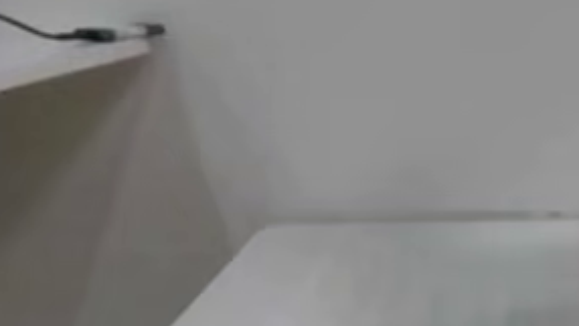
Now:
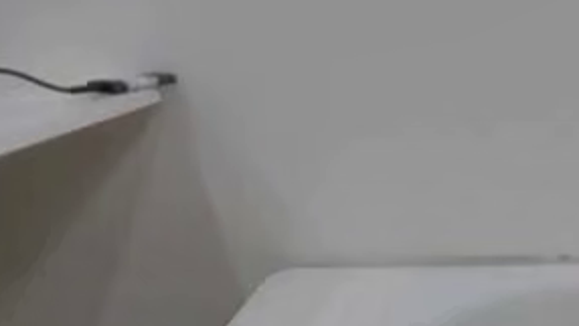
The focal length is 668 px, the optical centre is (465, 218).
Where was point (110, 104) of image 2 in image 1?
[97, 52]
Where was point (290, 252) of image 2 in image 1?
[280, 206]
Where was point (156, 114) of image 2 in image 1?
[145, 65]
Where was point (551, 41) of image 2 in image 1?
out of view
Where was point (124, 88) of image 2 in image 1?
[111, 36]
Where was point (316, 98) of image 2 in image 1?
[307, 49]
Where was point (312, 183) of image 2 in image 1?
[303, 136]
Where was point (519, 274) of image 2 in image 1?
[509, 229]
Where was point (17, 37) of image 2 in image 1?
out of view
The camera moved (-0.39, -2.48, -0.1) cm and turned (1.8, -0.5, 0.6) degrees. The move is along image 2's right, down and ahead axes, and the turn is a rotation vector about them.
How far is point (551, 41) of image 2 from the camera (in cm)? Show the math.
Match in image 1: out of view, so can't triangulate
Estimated depth ~ 64.5 cm
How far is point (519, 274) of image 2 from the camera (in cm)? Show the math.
Match in image 1: (509, 229)
Lens distortion: small
Without the rotation = (509, 229) rotated by (-1.8, 0.5, -0.6) degrees = (515, 250)
Disparity in y = 250 - 274 = -24 px
Pixels from centre = 250 - 218 = 32 px
Depth = (focal length * move down - pixels from centre * move ahead) / disparity = (668 * (-2.48) - 32 * (-0.1)) / (-24) = (-1656.64 - (-3.2)) / (-24) = -1653.44 / (-24) = 68.9 cm
